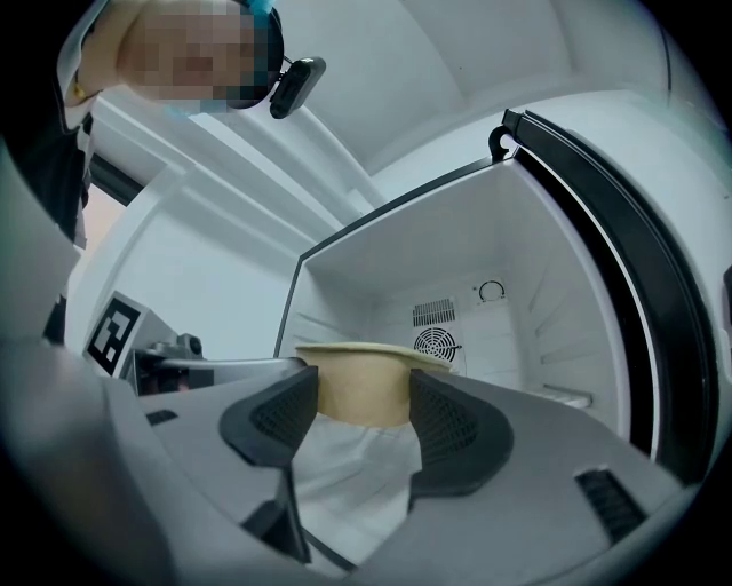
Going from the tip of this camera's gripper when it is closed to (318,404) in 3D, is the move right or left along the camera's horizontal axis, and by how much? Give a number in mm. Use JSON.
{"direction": "left", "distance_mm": 23}

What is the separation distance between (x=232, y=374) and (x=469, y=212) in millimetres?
299

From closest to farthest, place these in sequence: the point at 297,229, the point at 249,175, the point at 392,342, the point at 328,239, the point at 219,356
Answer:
1. the point at 328,239
2. the point at 392,342
3. the point at 219,356
4. the point at 249,175
5. the point at 297,229

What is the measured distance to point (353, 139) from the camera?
1.492 m

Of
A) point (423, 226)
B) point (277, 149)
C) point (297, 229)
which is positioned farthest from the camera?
point (297, 229)

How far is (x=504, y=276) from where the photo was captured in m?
0.275

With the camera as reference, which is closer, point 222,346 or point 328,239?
point 328,239

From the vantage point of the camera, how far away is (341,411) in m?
0.087

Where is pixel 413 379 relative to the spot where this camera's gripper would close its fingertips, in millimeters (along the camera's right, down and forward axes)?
(33, -3, -19)

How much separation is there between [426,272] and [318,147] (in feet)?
2.578

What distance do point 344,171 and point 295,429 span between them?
96.0 centimetres

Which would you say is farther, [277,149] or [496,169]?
[277,149]

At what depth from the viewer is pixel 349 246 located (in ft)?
0.950

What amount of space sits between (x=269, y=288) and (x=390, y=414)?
0.904 meters

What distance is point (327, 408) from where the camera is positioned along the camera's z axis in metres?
0.091

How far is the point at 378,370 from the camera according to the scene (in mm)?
91

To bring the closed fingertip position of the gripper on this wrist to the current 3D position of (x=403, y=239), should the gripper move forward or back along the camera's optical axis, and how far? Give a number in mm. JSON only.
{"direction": "forward", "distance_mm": 158}

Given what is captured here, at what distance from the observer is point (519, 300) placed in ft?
0.778

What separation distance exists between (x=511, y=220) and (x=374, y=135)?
6.474ft

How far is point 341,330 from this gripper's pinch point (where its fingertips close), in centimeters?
27.4

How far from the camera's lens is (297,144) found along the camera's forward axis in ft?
3.499

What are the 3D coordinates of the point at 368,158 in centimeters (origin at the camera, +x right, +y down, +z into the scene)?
(1.9, -140.4, 161.4)

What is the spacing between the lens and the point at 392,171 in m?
1.121

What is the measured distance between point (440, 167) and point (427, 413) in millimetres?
1108

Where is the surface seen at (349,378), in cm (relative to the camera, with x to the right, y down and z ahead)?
(-1.0, 5.1, 9.0)

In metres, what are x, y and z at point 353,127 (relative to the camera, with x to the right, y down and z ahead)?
(-0.133, -1.640, 1.385)

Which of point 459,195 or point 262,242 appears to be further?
point 262,242
